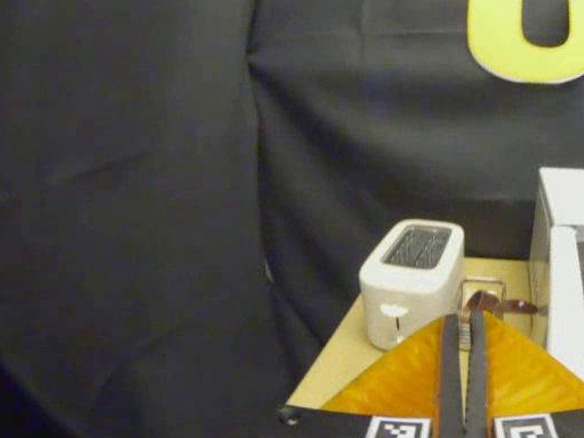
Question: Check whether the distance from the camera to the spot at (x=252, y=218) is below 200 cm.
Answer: Yes.

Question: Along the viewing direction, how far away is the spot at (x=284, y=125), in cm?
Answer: Maybe 86.9 cm.

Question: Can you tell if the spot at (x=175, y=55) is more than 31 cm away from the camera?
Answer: Yes.

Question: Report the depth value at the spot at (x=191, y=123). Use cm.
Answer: Somewhere near 74.7 cm.

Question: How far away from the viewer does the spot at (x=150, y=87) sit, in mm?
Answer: The depth is 653 mm.

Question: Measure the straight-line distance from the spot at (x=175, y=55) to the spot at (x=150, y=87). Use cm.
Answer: Close to 9.6 cm.

